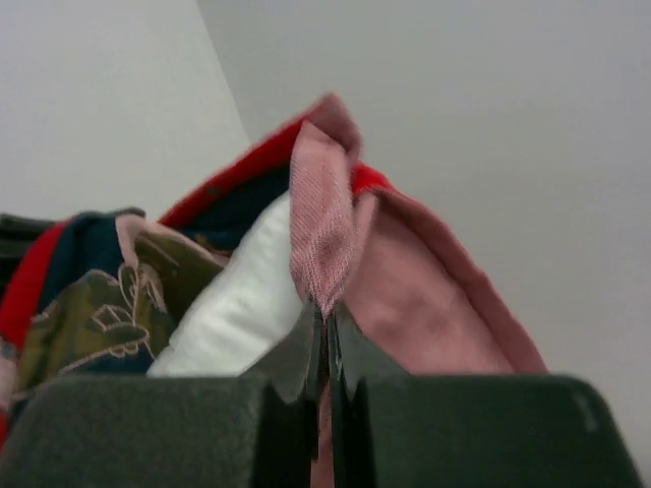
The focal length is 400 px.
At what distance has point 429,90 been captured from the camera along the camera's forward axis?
25.26 inches

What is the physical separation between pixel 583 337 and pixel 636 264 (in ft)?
0.510

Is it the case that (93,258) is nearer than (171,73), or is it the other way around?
(93,258)

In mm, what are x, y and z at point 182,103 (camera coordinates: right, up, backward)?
(-301, 292, -809)

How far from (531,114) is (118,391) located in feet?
2.113

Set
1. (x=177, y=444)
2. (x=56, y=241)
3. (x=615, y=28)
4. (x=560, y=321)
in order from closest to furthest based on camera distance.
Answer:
(x=177, y=444), (x=56, y=241), (x=615, y=28), (x=560, y=321)

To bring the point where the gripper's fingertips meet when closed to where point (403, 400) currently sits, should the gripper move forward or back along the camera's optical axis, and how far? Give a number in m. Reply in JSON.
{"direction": "back", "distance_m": 0.116}

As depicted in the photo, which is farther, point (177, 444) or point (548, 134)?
point (548, 134)

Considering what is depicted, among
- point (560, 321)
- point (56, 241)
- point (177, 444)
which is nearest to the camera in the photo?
point (177, 444)

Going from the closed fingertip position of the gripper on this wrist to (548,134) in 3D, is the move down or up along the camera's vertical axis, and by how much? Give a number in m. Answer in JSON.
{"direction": "up", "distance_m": 0.182}

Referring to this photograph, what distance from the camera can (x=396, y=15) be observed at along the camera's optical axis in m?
0.621

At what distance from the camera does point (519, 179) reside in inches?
24.16

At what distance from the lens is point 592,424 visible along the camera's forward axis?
3.2 centimetres

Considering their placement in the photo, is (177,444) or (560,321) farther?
(560,321)

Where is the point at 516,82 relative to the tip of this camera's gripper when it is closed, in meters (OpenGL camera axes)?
(0.264, 0.255, -0.412)

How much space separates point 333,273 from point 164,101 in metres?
0.772

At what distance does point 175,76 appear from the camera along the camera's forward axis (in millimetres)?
795

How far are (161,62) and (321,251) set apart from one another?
796mm

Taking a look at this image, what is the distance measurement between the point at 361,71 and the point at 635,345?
62.7cm

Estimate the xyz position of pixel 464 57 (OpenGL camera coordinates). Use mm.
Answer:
(198, 281, -588)

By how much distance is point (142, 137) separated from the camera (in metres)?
0.734

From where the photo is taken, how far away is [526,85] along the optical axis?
55.4 cm

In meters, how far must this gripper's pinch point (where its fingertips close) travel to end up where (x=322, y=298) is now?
0.018

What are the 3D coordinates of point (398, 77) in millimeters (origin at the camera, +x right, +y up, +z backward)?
(113, 281, -663)

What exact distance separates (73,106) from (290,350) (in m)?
0.715

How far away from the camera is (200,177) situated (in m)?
0.842

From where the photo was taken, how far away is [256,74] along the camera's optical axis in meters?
0.848
